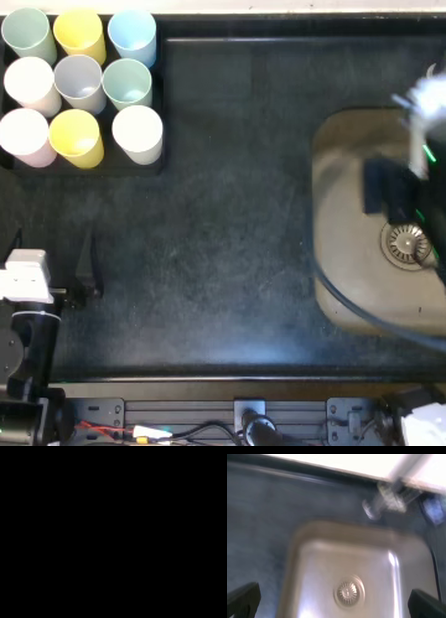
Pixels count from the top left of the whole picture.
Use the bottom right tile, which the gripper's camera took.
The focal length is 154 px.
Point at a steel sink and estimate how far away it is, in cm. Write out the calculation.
Pixel: (326, 562)
Endpoints: (287, 571), (433, 571)
Span in the image = 433 - 287 = 146 px
Real span: about 40.6 cm
Depth = focal length * real span / span in the image = 154 * 40.6 / 146 = 42.8 cm
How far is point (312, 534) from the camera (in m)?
0.431
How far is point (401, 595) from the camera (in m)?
0.400
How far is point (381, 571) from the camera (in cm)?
41.5
